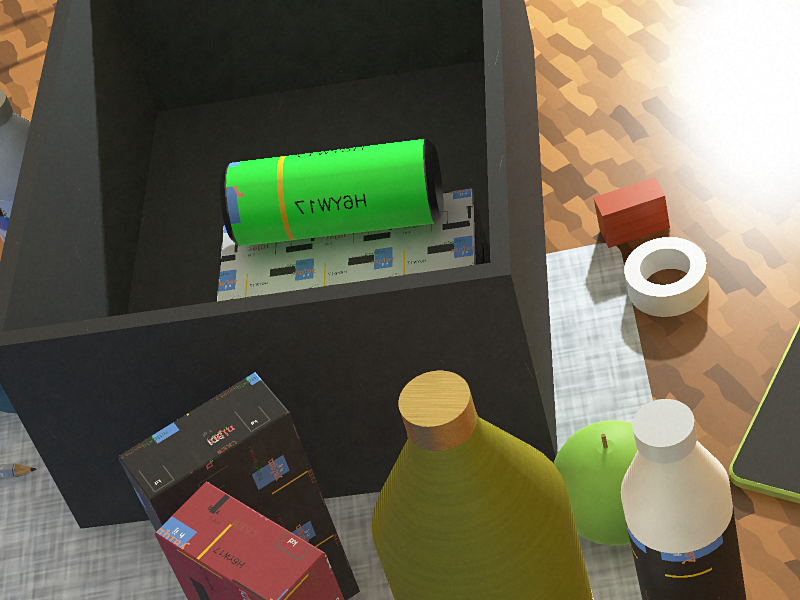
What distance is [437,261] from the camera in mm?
1187

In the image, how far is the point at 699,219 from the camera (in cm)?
126.2

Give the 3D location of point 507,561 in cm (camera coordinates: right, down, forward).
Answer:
(4.5, 11.0, 80.8)

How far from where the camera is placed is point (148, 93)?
143.8cm

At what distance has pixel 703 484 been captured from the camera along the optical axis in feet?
3.09

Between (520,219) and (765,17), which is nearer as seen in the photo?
(520,219)

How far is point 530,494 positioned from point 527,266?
1.076 feet

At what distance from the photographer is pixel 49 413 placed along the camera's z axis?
111.1 centimetres

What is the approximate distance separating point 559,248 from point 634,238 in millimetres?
50

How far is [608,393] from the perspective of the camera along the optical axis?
46.29 inches

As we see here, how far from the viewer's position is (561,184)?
1.31 m

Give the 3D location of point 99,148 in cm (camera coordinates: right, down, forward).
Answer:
(-20.4, -10.3, 130.0)

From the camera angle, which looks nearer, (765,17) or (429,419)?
(429,419)

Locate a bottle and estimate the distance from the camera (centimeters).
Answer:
[679,511], 94.2 centimeters

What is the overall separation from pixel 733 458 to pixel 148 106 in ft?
1.81

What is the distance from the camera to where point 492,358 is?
107.2cm

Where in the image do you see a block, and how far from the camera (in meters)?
[631, 212], 1.243 meters

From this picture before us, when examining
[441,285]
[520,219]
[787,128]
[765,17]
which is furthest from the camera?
[765,17]

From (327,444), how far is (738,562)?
26.1 cm
